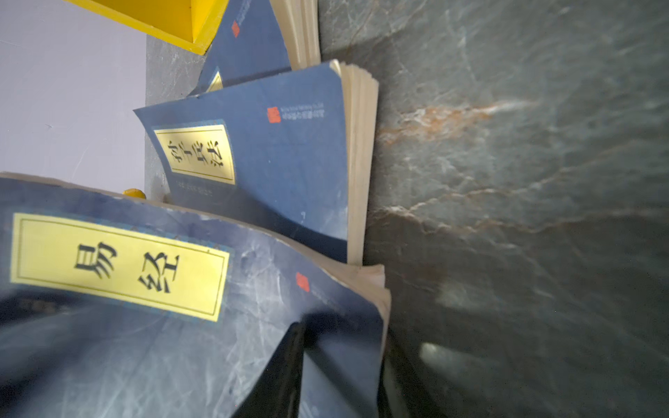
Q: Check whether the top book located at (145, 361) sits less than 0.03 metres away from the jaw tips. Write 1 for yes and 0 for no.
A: 0
